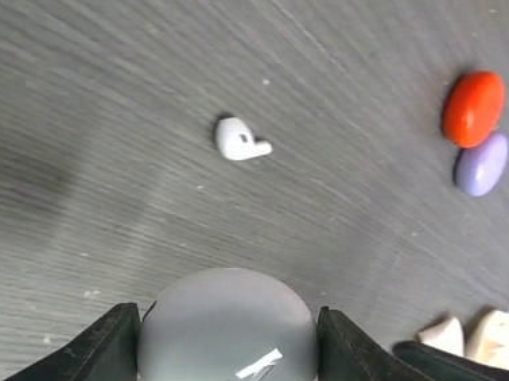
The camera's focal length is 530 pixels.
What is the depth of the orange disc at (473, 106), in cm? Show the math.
Physical size ~ 4.8 cm
Edge pixels: (458, 146), (486, 72)
Apparent size = sqrt((486 - 458)**2 + (146 - 72)**2) = 79 px
Depth = focal length * physical size / apparent size = 530 * 4.8 / 79 = 32.2 cm
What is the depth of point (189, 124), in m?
0.20
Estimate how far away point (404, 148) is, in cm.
32.6
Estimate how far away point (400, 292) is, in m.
0.41
